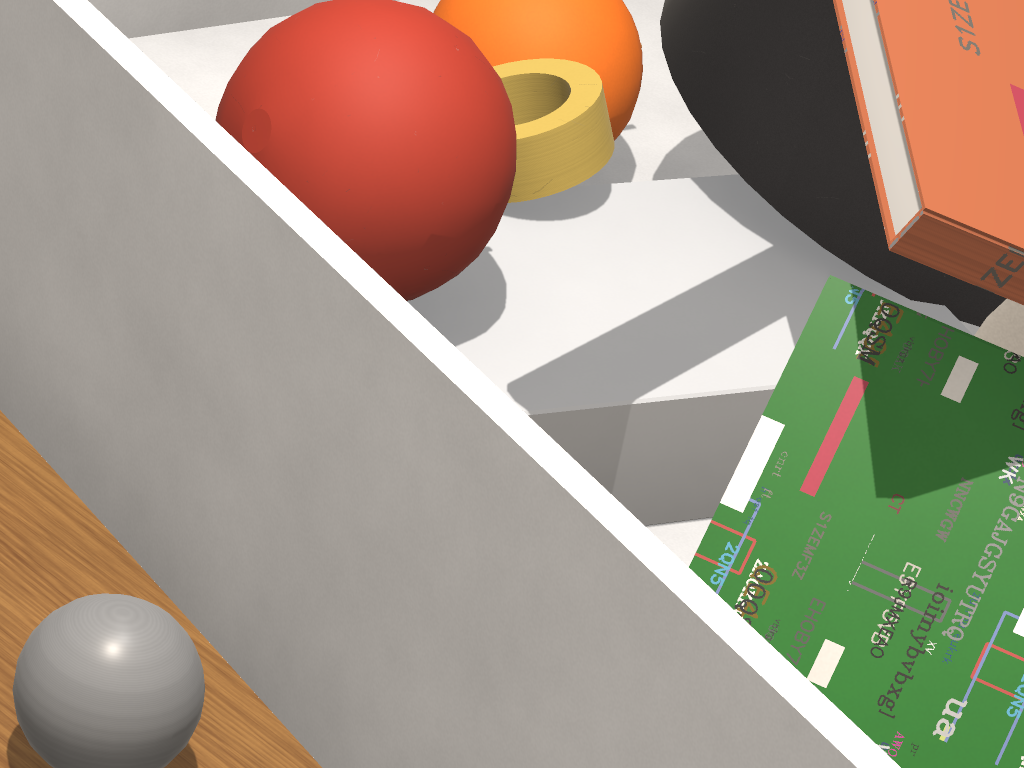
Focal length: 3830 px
how far is the ball near 109,685 from pixel 211,401 in real life

~90 mm.

Tell me how far into the scene the ball near 109,685 sits, measured from the camera.

~861 mm.

What is the distance between the camera and pixel 962,294?

~1062 mm.

Determine the distance from pixel 785,344 to pixel 962,294.

~63 mm.

Distance from camera to pixel 659,75: does it exceed 2000 mm? Return a boolean.

False

What distance separates pixel 211,401 from the camera?

~921 mm.

